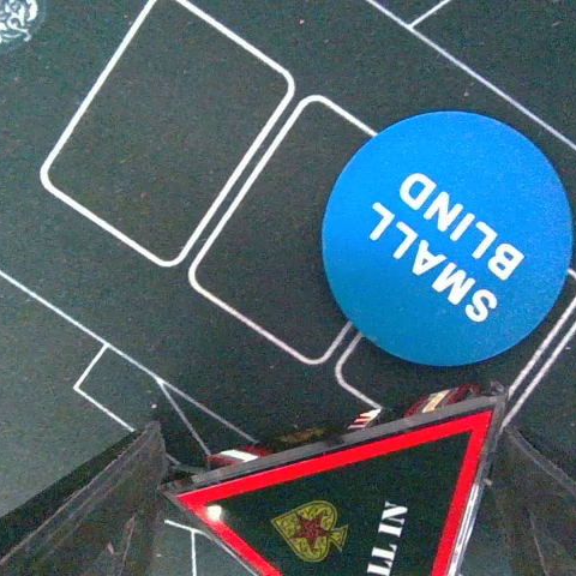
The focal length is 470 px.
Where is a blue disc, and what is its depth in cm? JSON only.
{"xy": [449, 233], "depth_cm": 9.0}
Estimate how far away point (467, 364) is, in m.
0.096
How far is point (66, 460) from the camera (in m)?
0.097
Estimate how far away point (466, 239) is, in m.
0.090
